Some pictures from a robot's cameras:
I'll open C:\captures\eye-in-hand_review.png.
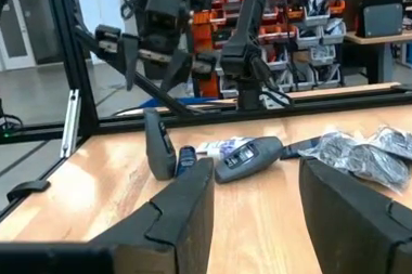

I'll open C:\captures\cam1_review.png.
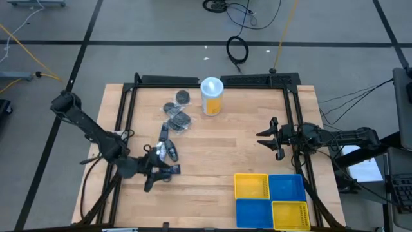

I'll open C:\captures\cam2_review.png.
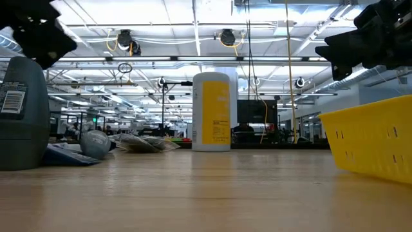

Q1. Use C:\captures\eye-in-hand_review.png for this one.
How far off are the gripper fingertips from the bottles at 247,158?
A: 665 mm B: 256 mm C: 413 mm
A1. C

